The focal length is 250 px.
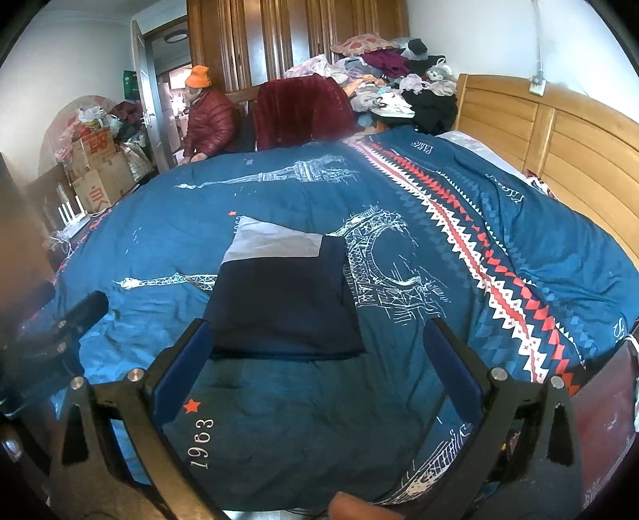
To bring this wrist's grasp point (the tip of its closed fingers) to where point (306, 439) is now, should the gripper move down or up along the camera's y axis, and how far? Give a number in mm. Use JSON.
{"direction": "down", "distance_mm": 197}

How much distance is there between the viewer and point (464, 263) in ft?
1.478

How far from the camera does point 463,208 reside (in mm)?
564

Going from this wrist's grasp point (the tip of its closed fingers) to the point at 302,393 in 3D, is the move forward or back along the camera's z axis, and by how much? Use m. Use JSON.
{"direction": "forward", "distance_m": 0.169}

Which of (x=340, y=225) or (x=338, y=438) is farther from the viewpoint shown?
(x=340, y=225)

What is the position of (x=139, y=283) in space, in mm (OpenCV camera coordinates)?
(-432, 72, 488)

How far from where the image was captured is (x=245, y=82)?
5.437 ft

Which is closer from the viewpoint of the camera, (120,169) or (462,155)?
(462,155)

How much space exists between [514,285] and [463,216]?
0.808ft

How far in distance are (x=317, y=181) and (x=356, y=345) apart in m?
0.615

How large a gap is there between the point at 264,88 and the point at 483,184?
55.66 inches

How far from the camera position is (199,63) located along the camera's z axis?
1453mm

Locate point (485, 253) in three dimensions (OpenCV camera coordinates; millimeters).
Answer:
(386, -2, 463)

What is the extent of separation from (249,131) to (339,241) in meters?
1.427

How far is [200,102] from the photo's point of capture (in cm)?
127.9

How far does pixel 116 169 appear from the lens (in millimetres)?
1360

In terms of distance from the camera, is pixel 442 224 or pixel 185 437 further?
pixel 442 224

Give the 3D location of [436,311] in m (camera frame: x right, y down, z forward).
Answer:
(0.199, 0.094, 0.360)

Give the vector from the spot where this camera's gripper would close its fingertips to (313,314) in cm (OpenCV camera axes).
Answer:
(-0.4, 5.8, 25.2)

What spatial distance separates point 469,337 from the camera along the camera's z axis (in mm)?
311

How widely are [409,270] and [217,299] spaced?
0.361 m

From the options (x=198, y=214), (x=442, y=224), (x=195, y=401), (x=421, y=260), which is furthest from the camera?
(x=198, y=214)

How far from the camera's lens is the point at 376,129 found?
1.399m

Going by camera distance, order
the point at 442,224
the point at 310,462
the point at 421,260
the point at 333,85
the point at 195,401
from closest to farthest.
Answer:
the point at 310,462 → the point at 195,401 → the point at 421,260 → the point at 442,224 → the point at 333,85

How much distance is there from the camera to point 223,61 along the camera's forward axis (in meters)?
1.499

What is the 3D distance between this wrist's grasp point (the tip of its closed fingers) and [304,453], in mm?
233

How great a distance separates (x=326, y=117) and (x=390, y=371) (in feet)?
4.758
